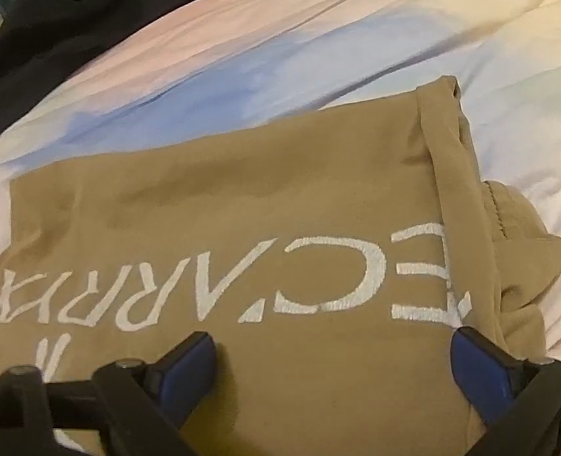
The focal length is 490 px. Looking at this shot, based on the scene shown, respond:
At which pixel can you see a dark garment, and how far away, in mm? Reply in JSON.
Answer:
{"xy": [31, 35], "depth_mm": 475}

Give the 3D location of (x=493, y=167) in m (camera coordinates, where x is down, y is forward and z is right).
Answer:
(-0.030, 0.221, 0.104)

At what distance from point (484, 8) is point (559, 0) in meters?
0.069

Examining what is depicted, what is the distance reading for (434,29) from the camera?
323 mm

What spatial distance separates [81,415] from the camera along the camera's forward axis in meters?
0.084

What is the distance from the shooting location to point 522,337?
13.8 cm

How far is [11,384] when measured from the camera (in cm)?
7.8

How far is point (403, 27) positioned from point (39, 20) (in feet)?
1.309

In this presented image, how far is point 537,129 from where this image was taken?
0.748 feet

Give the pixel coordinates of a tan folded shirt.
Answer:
(221,225)

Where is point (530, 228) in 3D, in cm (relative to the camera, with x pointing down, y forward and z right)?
(0.0, 17.6, 9.9)

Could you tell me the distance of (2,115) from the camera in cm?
48.2

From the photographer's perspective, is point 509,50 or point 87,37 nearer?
point 509,50

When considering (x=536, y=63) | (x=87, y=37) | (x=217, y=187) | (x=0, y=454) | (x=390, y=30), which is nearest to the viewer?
(x=0, y=454)

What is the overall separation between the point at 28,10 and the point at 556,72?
1.740ft

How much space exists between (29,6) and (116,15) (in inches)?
4.22

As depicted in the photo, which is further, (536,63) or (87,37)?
(87,37)

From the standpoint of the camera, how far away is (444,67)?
0.286 metres

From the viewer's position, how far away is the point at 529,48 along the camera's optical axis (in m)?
0.280
